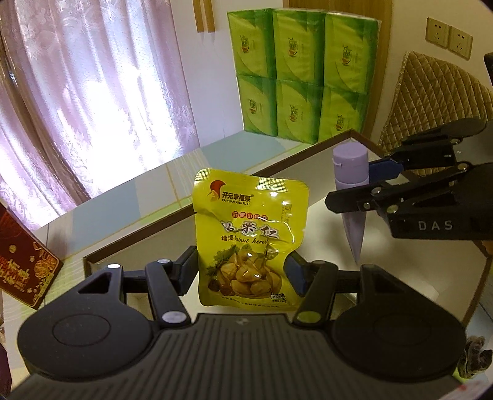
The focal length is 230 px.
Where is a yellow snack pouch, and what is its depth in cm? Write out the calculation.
Location: (250, 221)
Edges: (196, 236), (299, 244)
Apparent size = √((299 - 196)² + (244 - 236)²) = 103 px
Physical size ≈ 6.9 cm
Distance from the camera = focal length · physical size / apparent size = 230 · 6.9 / 103 = 15.4 cm
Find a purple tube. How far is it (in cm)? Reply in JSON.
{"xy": [350, 157], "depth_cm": 15.2}
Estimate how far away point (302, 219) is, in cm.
15.0
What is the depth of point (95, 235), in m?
0.326
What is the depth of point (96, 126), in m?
1.002
